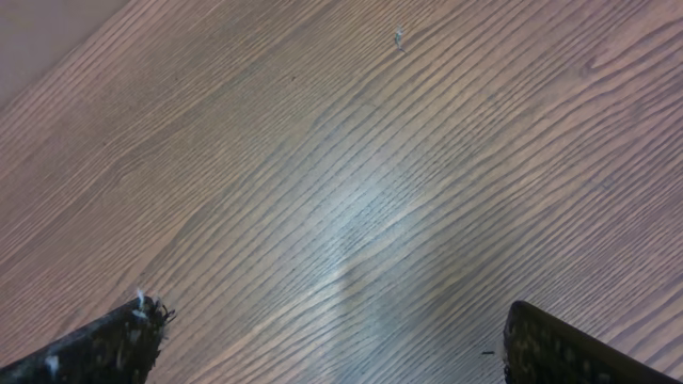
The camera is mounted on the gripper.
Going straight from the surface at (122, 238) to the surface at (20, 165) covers 16.0 cm.
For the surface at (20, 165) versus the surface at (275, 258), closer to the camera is the surface at (275, 258).
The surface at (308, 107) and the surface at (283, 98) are 2.8 cm apart.
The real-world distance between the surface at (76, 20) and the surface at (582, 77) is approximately 50.8 cm.
